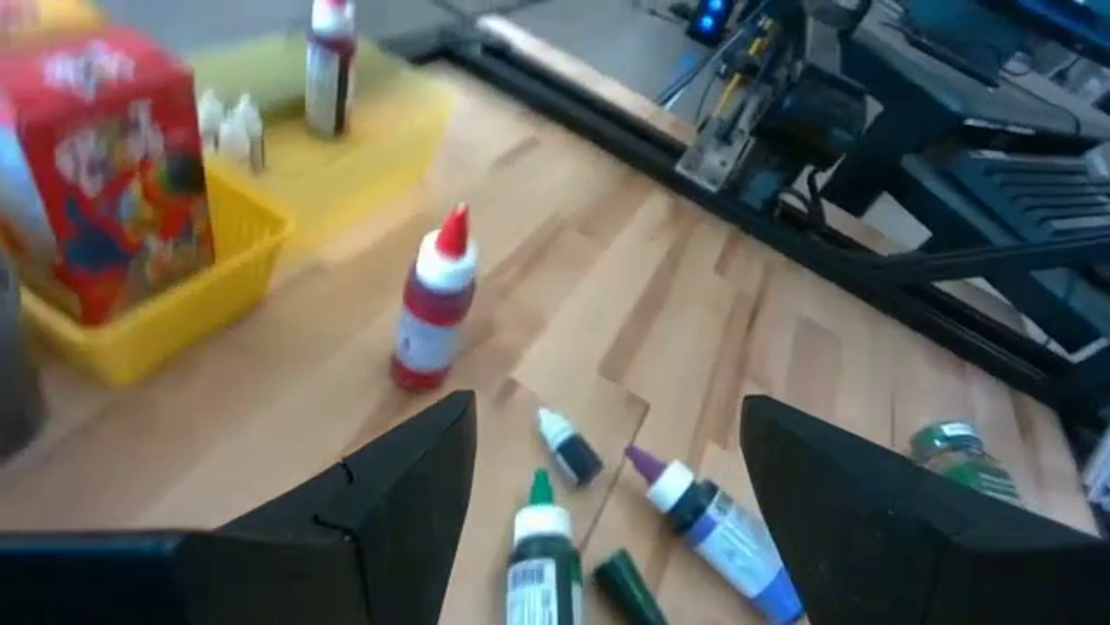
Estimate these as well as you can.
Prompt: For a two-finger grasp, how wide is the red-capped bottle near 430,304, in cm?
Response: My estimate is 3 cm.

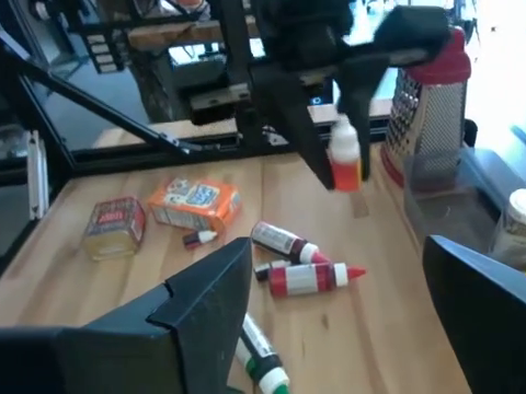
Prompt: For a two-finger grasp, how wide is the held bottle near 344,154, in cm?
Response: My estimate is 2 cm.

